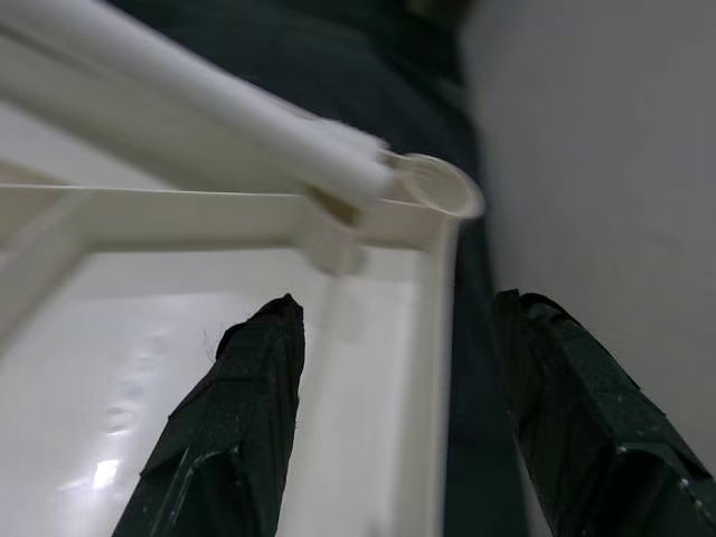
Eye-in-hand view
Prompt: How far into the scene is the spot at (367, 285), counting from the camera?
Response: 24.8 cm

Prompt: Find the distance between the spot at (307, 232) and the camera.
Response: 24.3 cm

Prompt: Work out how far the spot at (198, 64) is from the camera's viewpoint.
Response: 22.2 cm

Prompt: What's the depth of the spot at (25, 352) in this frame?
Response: 16.1 cm

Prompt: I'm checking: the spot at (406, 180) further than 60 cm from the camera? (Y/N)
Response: N

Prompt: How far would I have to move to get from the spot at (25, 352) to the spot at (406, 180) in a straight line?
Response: 22.2 cm

